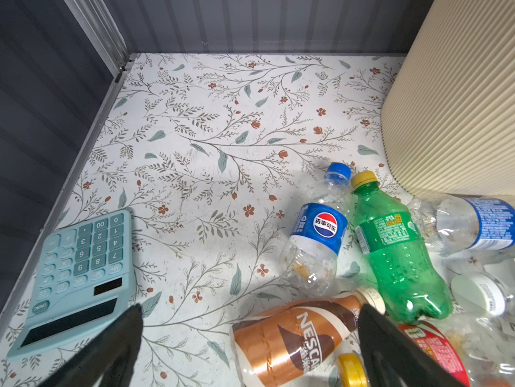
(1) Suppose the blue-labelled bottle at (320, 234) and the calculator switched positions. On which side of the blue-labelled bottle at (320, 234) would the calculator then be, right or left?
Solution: Right.
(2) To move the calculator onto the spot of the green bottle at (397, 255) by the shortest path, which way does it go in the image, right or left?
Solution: Right.
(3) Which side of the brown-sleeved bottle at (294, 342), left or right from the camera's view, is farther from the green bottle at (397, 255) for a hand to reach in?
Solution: Left.
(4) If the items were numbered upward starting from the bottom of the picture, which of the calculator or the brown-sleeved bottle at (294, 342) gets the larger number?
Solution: The calculator.
